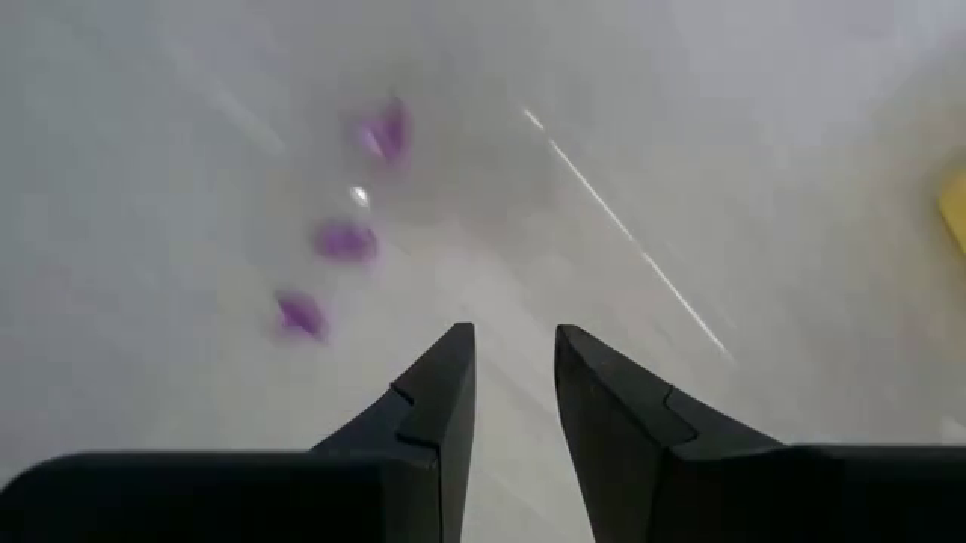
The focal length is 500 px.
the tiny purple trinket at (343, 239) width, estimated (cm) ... 1.6
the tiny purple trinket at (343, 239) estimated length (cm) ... 2.4
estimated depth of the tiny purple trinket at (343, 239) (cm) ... 19.1
